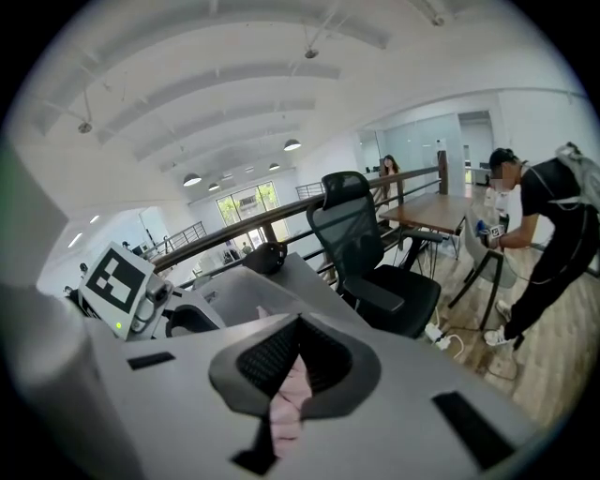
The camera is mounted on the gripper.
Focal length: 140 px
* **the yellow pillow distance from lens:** Not visible
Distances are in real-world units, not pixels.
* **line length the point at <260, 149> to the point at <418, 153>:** 18.3 feet
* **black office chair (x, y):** <366, 245>
